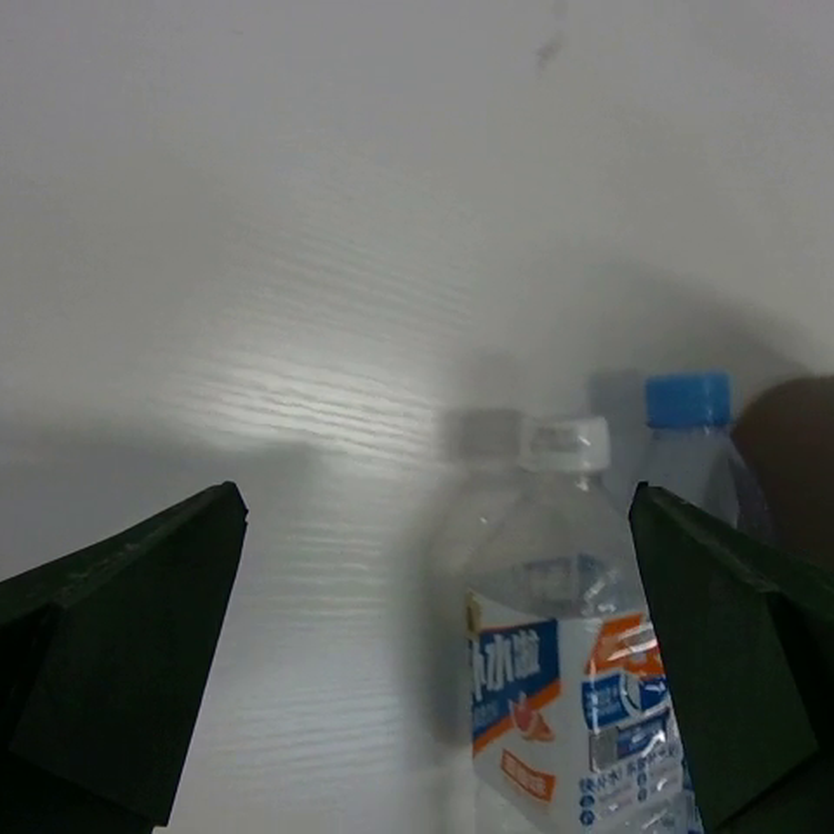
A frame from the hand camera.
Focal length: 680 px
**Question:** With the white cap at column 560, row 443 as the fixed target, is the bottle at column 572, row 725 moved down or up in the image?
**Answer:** up

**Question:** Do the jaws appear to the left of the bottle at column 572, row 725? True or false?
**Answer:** True

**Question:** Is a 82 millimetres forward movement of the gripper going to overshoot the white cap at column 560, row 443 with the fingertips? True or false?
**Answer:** True

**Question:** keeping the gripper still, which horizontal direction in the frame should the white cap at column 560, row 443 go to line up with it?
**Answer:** left

